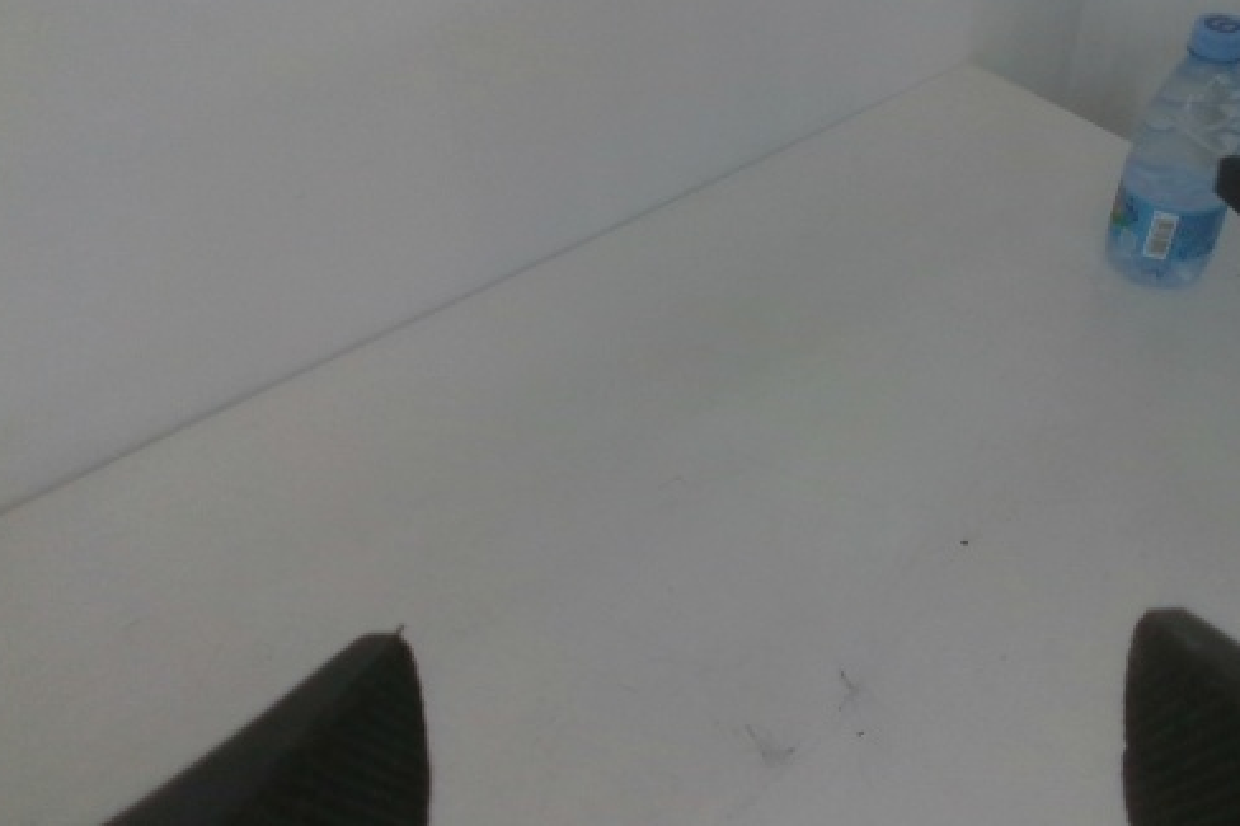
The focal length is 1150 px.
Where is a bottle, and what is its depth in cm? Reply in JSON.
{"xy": [1177, 156], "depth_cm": 66.0}
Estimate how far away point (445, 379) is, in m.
0.662
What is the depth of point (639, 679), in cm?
52.4
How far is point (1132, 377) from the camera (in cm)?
63.3
